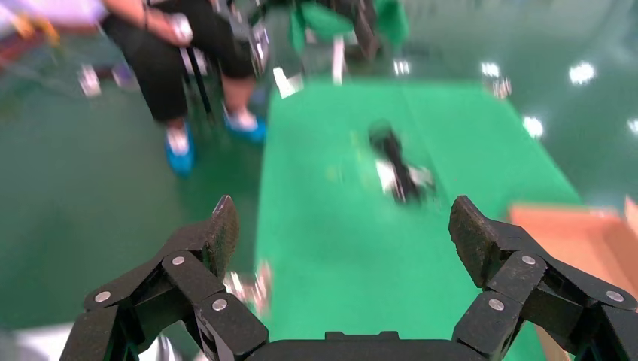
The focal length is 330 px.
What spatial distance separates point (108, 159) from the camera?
1.605 meters

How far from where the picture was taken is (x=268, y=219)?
0.570m

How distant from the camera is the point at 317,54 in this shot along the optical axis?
7.873ft

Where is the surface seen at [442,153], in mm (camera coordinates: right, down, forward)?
(262, -66, 707)

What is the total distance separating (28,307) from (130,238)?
366mm

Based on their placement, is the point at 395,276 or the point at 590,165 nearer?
the point at 395,276

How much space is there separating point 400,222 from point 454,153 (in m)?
0.243

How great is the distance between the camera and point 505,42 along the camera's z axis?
2.656 m

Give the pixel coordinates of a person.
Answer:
(156, 68)

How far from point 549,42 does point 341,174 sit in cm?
297.1

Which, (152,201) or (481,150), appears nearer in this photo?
(481,150)

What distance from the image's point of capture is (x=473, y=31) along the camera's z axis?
2792 millimetres

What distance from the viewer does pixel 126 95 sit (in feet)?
6.572

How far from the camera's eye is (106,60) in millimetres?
2269

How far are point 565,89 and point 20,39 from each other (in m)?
3.659

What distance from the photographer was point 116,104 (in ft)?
6.341

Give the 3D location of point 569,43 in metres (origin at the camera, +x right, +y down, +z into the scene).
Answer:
(2.033, -1.147, 2.655)

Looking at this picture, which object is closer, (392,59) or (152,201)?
(152,201)
